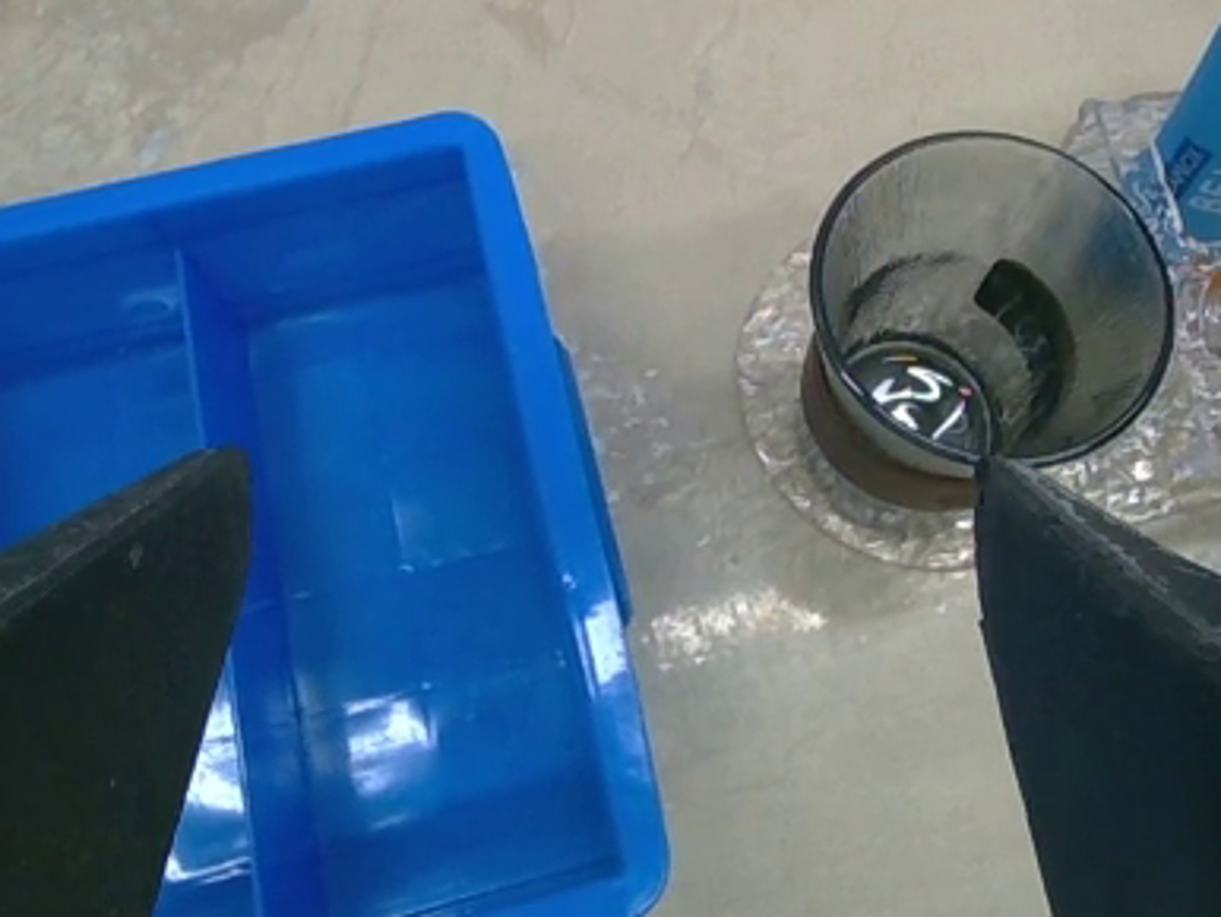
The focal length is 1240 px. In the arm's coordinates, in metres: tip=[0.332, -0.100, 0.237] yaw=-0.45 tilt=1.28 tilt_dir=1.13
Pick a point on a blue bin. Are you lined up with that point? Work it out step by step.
Blue bin: at (419, 807)
Where the gripper would land if it went straight down: (635, 657)
Error right in the image ≈ -0.060 m
Error up in the image ≈ -0.029 m
Image right, in the arm's axes = (cos(yaw), sin(yaw)) = (cos(-0.45), sin(-0.45)) = (0.900, -0.435)
Image up, in the arm's axes = (-sin(yaw), cos(yaw)) = (0.435, 0.900)
Move = error right × image right + error up × image up = -0.060 × (0.900, -0.435) + (-0.029) × (0.435, 0.900) = (-0.067, 0.000) m
New position = tip + move = (0.332, -0.100) + (-0.067, 0.000) = (0.265, -0.100) m
Length of the move = √((-0.067)² + 0.000²) = 0.067 m
Lined up (within 0.02 m)? 0.067 ≥ 0.02, so no
